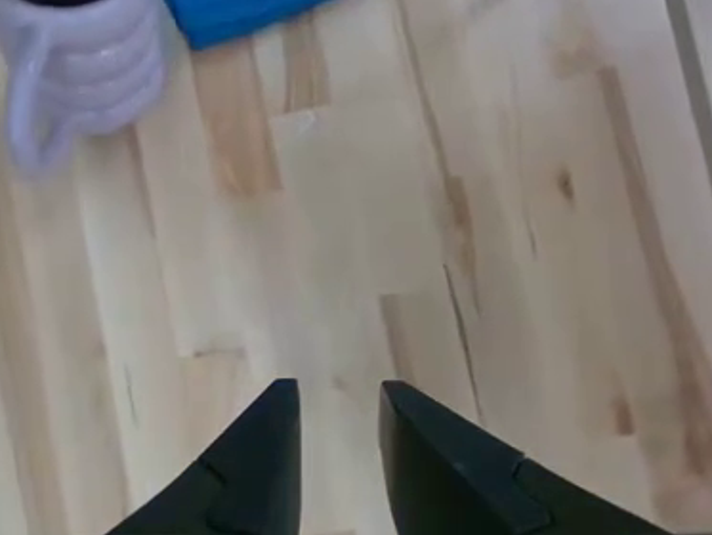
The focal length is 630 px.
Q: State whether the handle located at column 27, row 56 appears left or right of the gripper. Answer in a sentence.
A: From the hand's current position, the handle located at column 27, row 56 is to the left.
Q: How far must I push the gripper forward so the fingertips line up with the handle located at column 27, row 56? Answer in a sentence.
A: The remaining forward travel before the fingers are even with the handle located at column 27, row 56 is 0.222 m.
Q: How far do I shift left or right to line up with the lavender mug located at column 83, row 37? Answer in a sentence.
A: The left-right offset of the lavender mug located at column 83, row 37 with respect to the end effector is 0.114 m to the left.
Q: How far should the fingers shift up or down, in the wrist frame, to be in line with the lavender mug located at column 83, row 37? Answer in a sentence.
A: The up/down move of the end effector in its own frame that lines it up with the lavender mug located at column 83, row 37 is 0.070 m up.
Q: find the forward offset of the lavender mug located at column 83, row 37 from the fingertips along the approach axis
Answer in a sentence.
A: The axial distance from the jaws to the lavender mug located at column 83, row 37 is 0.232 m.
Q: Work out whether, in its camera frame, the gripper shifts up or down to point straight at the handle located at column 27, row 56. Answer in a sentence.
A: To be aimed dead at the handle located at column 27, row 56, I should move in my camera view up.
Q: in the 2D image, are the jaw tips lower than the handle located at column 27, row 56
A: Yes.
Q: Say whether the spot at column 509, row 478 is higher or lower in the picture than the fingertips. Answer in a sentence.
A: The spot at column 509, row 478 is lower in the picture.
